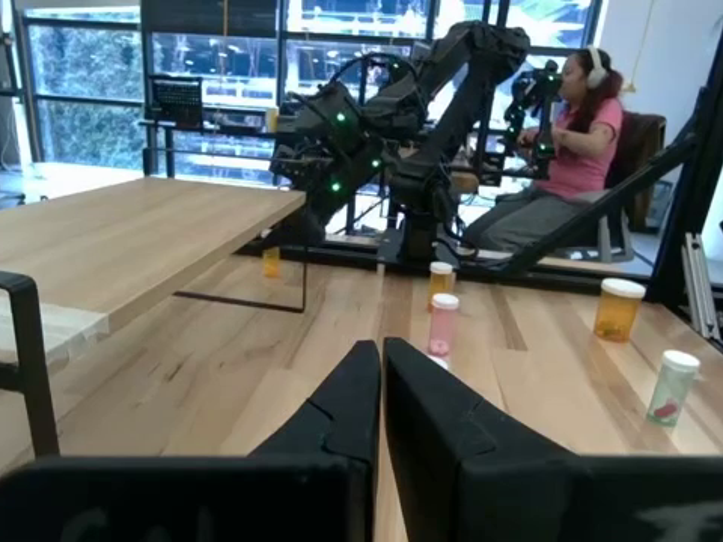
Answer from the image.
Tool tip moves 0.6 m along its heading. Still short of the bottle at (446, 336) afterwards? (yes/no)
no

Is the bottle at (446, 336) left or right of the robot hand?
right

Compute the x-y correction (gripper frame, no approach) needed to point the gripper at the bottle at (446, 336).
right: 0.108 m, down: 0.180 m

